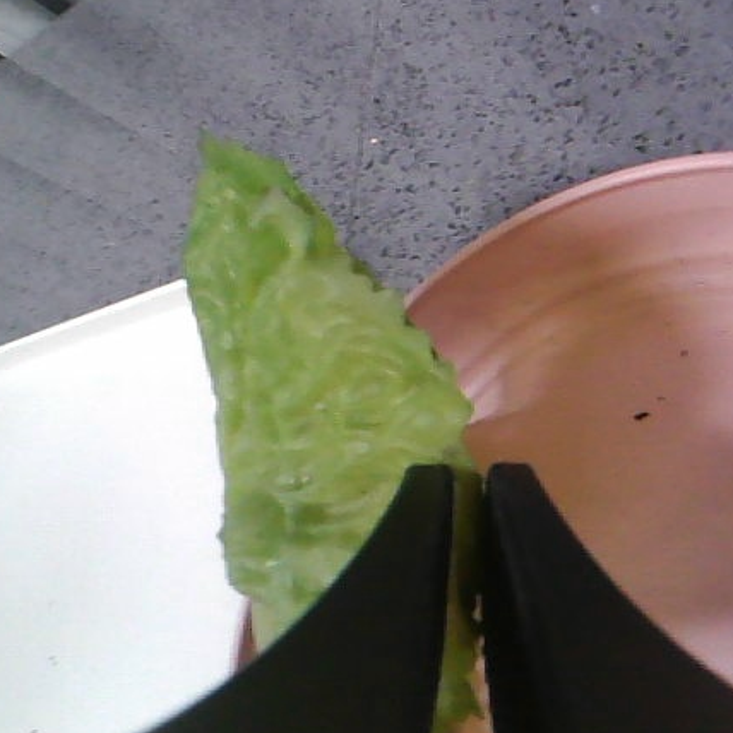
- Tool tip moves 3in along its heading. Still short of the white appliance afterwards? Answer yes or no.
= yes
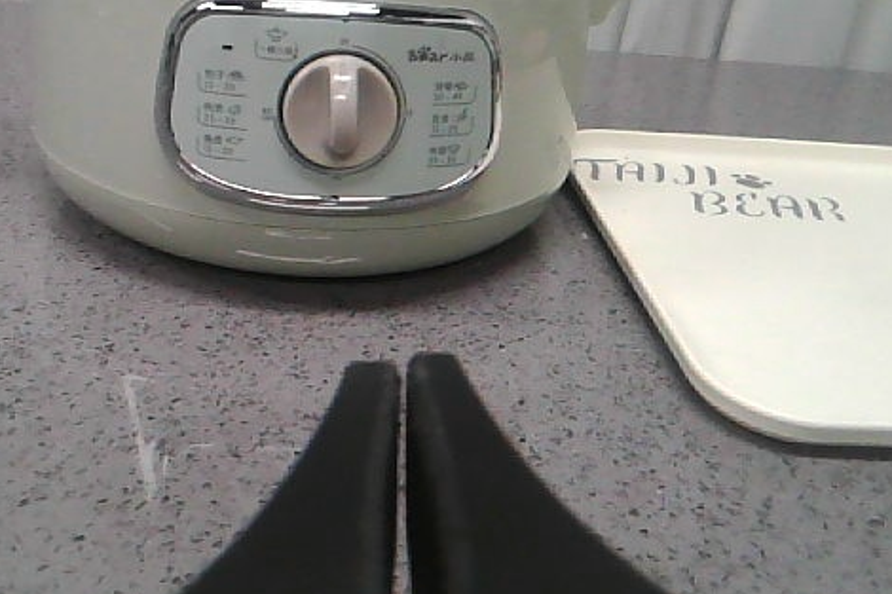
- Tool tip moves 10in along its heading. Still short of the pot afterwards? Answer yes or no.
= no
